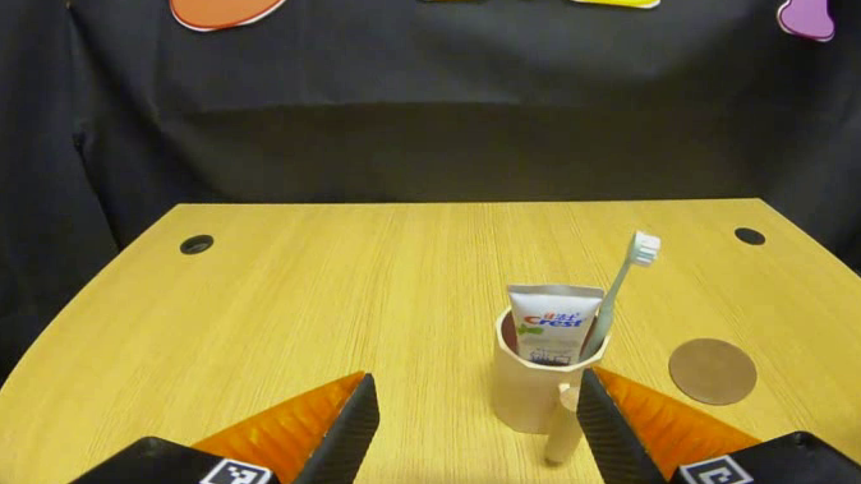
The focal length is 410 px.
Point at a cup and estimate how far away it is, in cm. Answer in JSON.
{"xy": [524, 386], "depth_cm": 23.2}
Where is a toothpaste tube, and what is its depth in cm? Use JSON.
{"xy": [553, 309], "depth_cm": 20.9}
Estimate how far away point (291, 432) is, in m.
0.09
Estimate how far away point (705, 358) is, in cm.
32.1
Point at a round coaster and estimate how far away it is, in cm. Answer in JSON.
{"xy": [712, 367], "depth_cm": 31.0}
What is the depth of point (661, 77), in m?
0.51
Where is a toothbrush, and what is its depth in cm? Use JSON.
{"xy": [598, 332], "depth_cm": 22.1}
